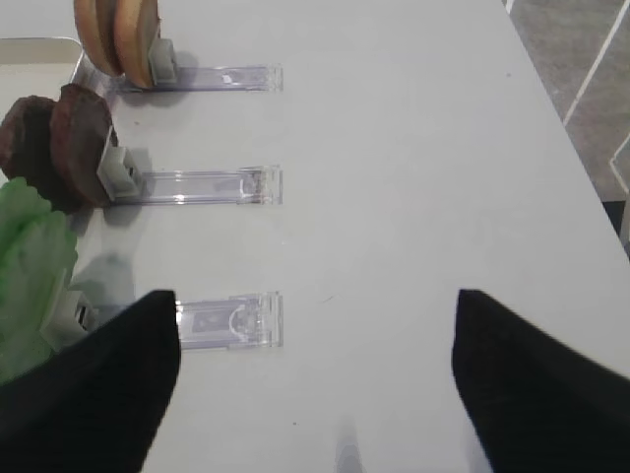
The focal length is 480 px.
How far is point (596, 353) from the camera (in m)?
0.329
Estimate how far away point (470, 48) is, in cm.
53.4
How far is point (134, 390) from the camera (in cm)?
9.5
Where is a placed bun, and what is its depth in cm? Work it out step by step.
Location: (136, 24)
Endpoints: (115, 43), (151, 43)
Size in pixels = 151 - 115 = 36 px
Physical size ≈ 3.4 cm
Depth = focal length · physical size / size in pixels = 480 · 3.4 / 36 = 45.3 cm
